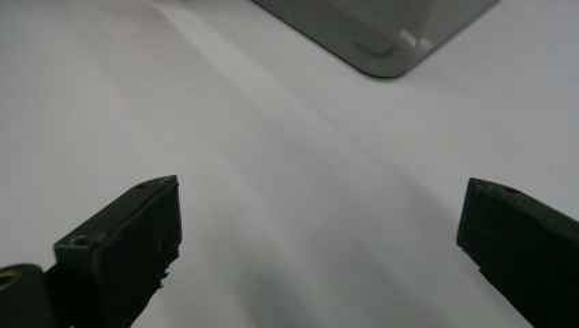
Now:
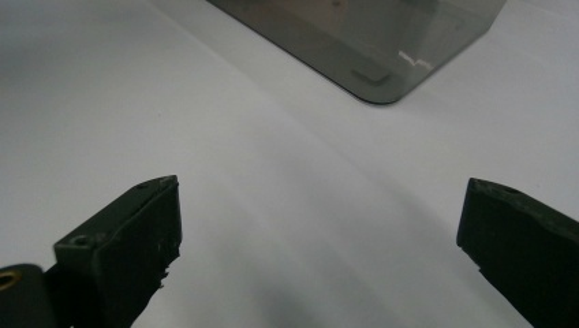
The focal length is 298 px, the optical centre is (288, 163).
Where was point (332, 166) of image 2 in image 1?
[332, 144]
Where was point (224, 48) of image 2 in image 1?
[216, 18]
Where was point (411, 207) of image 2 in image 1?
[417, 188]
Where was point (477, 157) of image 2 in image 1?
[487, 136]
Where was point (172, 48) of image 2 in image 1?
[160, 18]
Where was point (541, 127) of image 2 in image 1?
[556, 104]
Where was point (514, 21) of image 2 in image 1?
out of view
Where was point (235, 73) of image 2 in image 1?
[228, 45]
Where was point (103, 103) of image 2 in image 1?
[85, 77]
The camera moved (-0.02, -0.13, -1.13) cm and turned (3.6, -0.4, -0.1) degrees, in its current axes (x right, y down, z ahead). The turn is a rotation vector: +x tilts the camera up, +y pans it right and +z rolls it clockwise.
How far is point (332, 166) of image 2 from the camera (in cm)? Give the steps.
Match in image 1: (332, 144)
Lens distortion: small
Without the rotation = (332, 144) rotated by (-3.6, 0.4, 0.1) degrees = (334, 163)
Parallax in y = 163 - 166 = -3 px, too small to triangulate
Estimated depth ≈ 16.8 cm
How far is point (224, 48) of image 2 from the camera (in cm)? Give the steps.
Match in image 1: (216, 18)
Lens distortion: small
Without the rotation = (216, 18) rotated by (-3.6, 0.4, 0.1) degrees = (220, 41)
Parallax in y = 41 - 48 = -7 px, too small to triangulate
Estimated depth ≈ 23.0 cm
